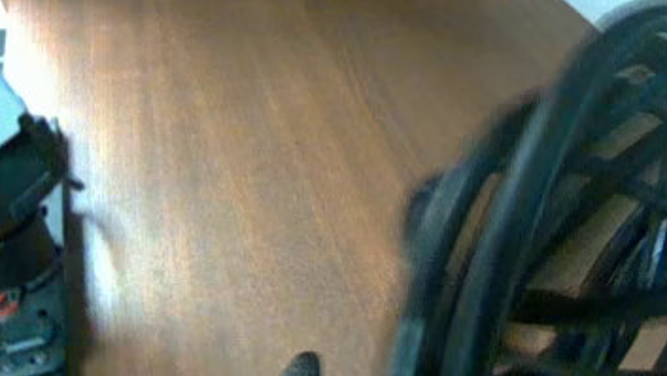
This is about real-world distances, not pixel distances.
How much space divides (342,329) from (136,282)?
17.9 cm

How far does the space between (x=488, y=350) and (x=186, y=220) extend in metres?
0.53

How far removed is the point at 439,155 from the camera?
0.67m

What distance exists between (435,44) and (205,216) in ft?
1.40

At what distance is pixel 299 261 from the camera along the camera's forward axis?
0.56m

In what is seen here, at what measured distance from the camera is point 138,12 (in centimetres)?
85.7

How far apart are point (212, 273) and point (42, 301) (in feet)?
0.43

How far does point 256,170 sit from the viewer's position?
64.3 centimetres

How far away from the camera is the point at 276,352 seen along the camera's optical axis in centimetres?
49.4

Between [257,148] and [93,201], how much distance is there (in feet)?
0.55

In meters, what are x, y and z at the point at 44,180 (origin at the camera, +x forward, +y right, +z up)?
(0.443, -0.198, 0.006)

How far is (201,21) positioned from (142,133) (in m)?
0.24

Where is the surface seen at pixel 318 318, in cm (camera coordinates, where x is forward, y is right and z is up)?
(51.6, -1.1, -10.8)

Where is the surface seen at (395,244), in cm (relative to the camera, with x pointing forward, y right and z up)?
(57.7, 6.0, -5.3)

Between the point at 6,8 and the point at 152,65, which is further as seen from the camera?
the point at 6,8

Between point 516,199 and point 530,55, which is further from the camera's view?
point 530,55

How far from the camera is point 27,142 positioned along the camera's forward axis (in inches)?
16.68

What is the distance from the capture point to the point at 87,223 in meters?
0.58

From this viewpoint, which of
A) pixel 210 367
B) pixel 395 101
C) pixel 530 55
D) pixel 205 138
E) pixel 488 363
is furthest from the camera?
pixel 530 55

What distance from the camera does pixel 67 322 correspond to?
1.645 feet

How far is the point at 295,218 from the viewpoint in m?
0.60

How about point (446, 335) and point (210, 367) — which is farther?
point (210, 367)

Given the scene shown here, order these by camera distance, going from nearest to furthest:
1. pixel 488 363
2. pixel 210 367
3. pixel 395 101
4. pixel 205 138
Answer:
pixel 488 363 < pixel 210 367 < pixel 205 138 < pixel 395 101
